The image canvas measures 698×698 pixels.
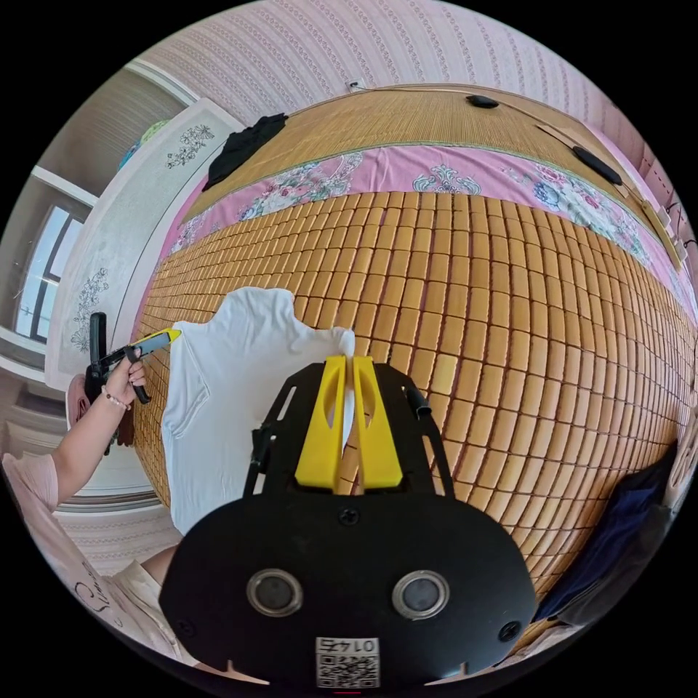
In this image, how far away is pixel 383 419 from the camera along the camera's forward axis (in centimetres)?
7.8

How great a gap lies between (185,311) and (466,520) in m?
0.618

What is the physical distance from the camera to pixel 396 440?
6.9 cm

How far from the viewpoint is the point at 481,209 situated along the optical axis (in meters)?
0.199

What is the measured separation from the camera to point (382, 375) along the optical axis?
3.89 inches

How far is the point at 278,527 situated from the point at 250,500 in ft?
0.039

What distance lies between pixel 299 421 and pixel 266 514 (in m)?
0.038

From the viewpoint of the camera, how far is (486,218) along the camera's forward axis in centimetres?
19.6

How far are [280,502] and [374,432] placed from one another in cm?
4.1

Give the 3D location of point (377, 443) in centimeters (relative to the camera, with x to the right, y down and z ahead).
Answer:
(1.0, 3.1, 6.9)

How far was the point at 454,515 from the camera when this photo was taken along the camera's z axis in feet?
0.136

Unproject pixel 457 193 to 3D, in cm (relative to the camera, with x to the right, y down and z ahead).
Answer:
(15.6, -23.5, 21.4)

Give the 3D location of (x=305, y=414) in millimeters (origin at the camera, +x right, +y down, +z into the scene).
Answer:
(-18, 24, 79)

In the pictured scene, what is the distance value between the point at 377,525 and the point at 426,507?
1.4cm

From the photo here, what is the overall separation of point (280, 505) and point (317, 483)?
0.015 metres

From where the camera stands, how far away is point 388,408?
0.082 m

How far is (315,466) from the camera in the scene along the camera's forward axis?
6.1cm

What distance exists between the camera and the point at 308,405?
3.28 inches
